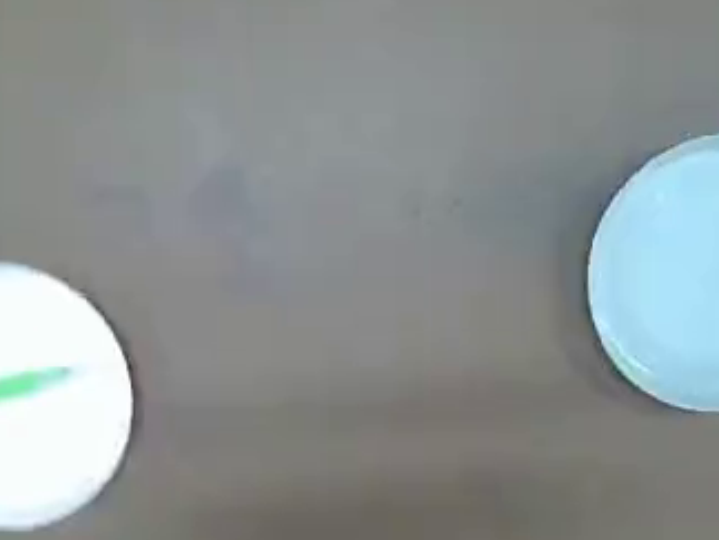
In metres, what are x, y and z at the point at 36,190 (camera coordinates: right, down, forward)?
(-0.223, -0.055, 0.587)

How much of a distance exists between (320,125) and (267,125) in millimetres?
36

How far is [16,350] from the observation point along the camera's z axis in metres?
0.58

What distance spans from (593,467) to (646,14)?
1.009 feet

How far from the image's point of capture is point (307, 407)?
1.955 ft

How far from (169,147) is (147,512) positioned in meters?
0.26

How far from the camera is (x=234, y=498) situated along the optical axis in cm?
59.3

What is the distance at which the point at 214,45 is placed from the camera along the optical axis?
0.59 metres

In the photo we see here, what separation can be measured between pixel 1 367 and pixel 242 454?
0.18m

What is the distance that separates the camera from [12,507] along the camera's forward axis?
571 mm

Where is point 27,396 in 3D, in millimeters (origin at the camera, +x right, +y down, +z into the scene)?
(-231, 88, 576)

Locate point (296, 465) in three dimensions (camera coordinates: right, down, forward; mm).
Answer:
(-45, 138, 595)

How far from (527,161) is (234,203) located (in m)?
0.20

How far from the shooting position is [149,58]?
1.939 feet

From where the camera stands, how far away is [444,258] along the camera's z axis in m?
0.60

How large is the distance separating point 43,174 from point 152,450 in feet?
0.67

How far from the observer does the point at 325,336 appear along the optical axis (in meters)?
0.60

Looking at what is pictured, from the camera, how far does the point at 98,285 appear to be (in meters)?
0.59
